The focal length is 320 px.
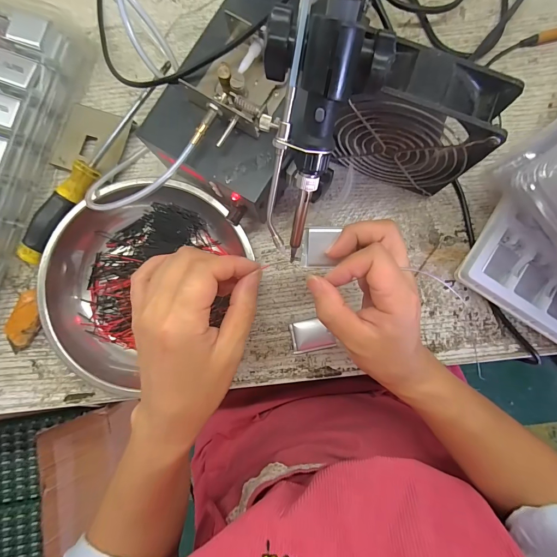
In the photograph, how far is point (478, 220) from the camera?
310mm

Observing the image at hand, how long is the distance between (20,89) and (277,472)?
16.22 inches

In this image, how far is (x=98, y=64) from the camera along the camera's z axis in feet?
1.11

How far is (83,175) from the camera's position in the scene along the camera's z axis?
0.30 metres

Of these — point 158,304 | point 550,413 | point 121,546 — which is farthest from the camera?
point 550,413

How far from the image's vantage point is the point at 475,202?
31.1 centimetres

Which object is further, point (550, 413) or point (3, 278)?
point (550, 413)

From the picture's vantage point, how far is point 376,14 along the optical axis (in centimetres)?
27.3

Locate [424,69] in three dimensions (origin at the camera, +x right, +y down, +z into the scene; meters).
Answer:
(0.094, -0.134, 0.200)

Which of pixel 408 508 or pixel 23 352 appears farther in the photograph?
pixel 23 352

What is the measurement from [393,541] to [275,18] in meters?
0.32

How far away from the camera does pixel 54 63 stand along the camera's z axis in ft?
1.00

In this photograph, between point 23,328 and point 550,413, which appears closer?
point 23,328

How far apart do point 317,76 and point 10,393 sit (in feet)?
1.24

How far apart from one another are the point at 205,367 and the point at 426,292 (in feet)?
0.73

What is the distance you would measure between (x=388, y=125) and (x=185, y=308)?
0.19 m

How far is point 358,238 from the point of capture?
21.5 centimetres

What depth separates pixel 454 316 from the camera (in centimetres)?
30.6

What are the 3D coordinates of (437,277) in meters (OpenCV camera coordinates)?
(0.158, -0.002, 0.311)

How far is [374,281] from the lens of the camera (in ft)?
0.67

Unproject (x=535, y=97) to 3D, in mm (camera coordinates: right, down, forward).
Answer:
(262, -184, 313)

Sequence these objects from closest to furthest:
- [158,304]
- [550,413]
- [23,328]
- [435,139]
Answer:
[158,304] → [435,139] → [23,328] → [550,413]

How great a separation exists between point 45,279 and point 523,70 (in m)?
0.50
